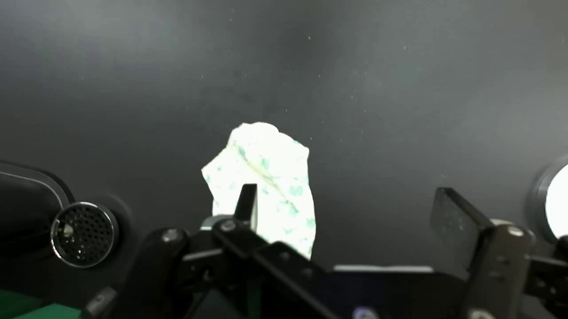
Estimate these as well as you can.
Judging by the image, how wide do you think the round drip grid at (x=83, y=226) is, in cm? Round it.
9 centimeters or so.
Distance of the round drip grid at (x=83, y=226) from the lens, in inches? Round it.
The camera is 18 inches from the round drip grid at (x=83, y=226).
